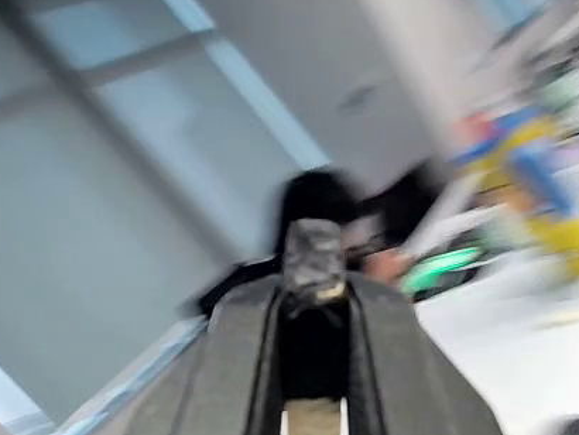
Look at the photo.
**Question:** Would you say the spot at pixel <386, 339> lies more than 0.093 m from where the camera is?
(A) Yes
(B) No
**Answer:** B

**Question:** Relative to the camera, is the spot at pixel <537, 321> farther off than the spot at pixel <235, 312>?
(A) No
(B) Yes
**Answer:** B

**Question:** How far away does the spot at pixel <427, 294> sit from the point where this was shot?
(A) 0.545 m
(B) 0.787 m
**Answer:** B

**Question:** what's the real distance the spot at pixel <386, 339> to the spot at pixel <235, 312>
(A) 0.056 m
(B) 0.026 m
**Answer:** B

